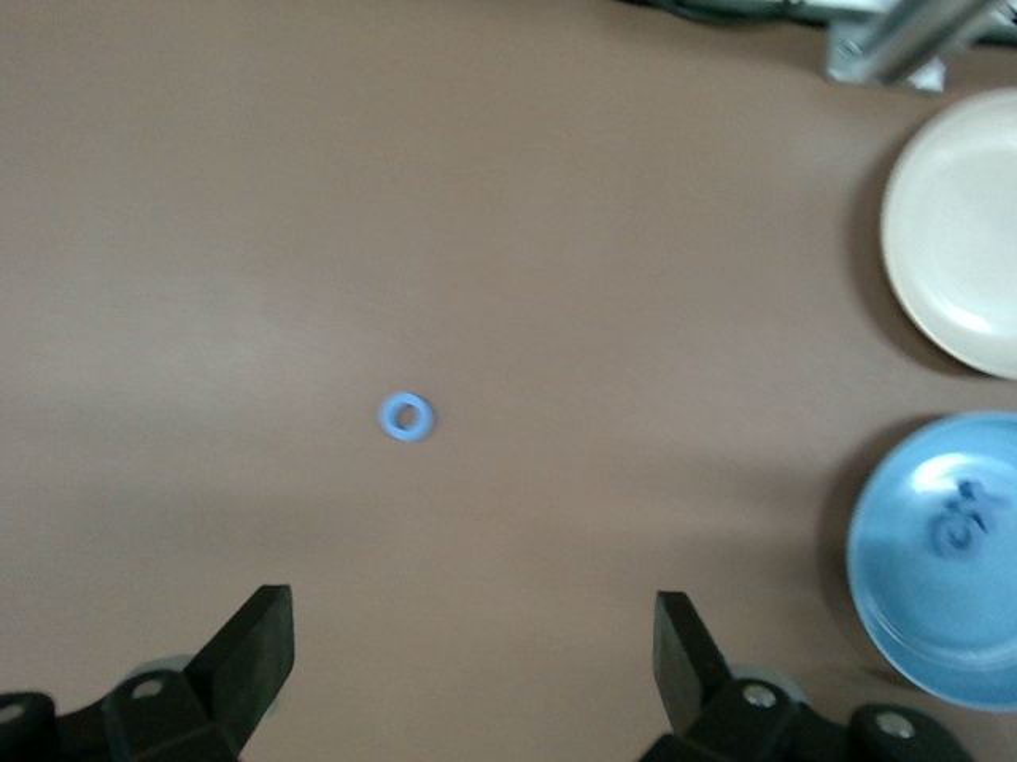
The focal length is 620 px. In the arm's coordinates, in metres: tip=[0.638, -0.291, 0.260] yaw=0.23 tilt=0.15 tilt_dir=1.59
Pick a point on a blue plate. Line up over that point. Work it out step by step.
Blue plate: pixel (933, 524)
Going straight down, the gripper lands at: (488, 501)
Gap right in the image ≈ 0.310 m
Gap up in the image ≈ -0.024 m
Image right, in the arm's axes = (cos(yaw), sin(yaw)) = (cos(0.23), sin(0.23)) = (0.974, 0.228)
Image up, in the arm's axes = (-sin(yaw), cos(yaw)) = (-0.228, 0.974)
Move = gap right × image right + gap up × image up = 0.310 × (0.974, 0.228) + (-0.024) × (-0.228, 0.974) = (0.307, 0.047) m
New position = tip + move = (0.638, -0.291) + (0.307, 0.047) = (0.945, -0.244) m
Distance to move = √(0.307² + 0.047²) = 0.311 m
Lined up already (within 0.02 m)? 0.311 ≥ 0.02, so no
